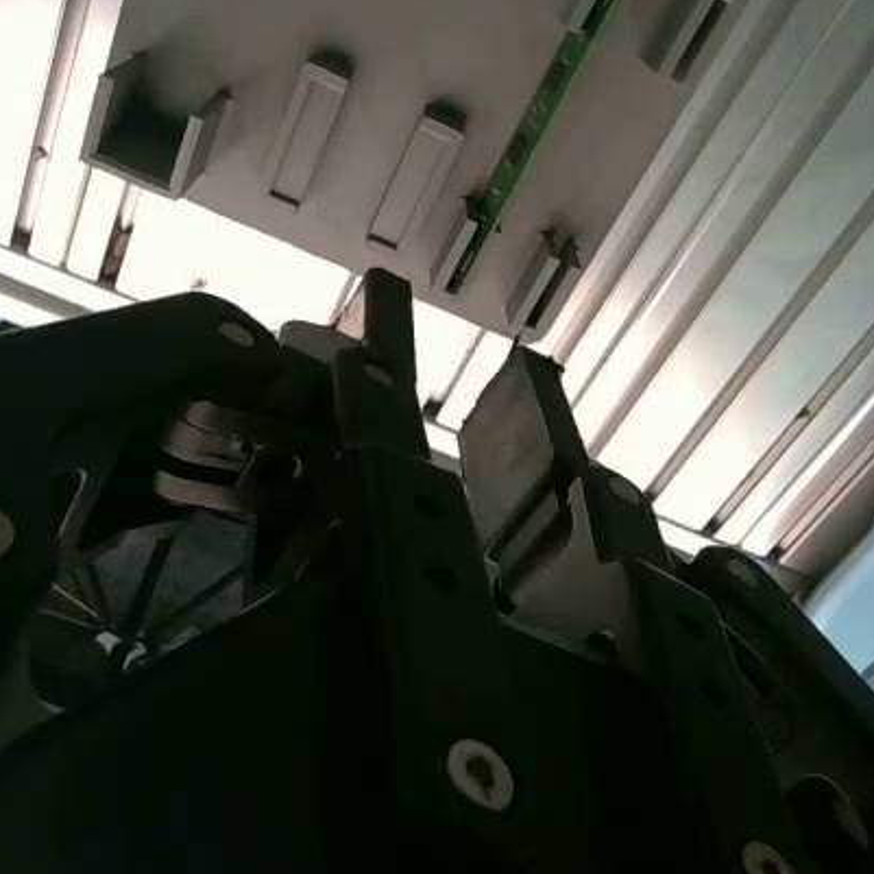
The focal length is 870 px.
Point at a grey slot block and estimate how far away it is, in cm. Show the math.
Position in the image: (419, 179)
Opposite edges: (385, 245), (447, 122)
Size in pixels = √((447 − 385)² + (245 − 122)²) = 138 px
True size ≈ 5.4 cm
Distance = focal length × true size ÷ size in pixels = 870 × 5.4 ÷ 138 = 34.0 cm
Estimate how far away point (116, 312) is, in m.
0.105
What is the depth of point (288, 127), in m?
0.329
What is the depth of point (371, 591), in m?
0.081
